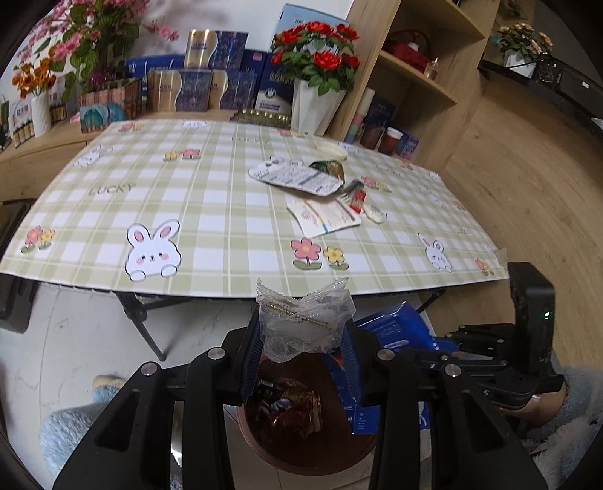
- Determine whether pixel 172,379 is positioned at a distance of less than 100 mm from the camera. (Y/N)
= Y
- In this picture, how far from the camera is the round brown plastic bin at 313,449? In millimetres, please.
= 330
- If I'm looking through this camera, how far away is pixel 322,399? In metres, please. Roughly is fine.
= 0.50
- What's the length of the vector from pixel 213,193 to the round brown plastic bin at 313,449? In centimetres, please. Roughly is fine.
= 50
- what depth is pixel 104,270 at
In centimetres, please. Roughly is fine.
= 20
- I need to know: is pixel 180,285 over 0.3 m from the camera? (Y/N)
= N
